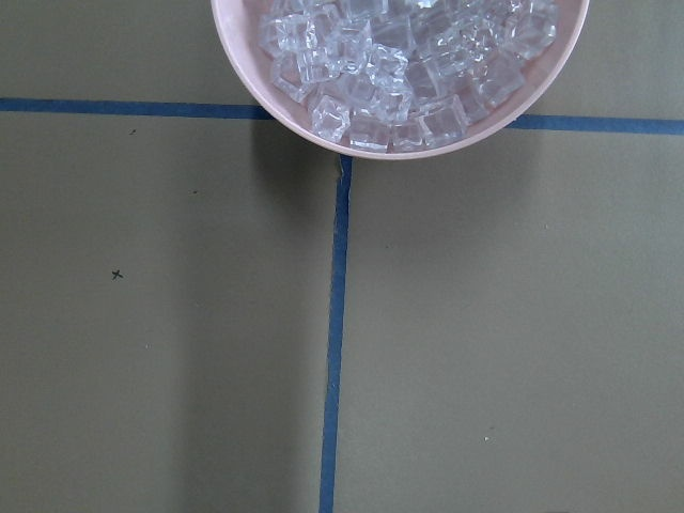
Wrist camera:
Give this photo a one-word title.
Cubes
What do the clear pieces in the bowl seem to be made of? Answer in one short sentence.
They seem to be made of clear plastic or ice.
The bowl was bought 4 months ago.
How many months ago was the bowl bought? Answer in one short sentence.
The bowl was bought 4 months ago.
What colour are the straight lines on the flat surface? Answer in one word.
Blue
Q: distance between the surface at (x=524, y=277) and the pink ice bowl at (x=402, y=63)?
17.2 centimeters
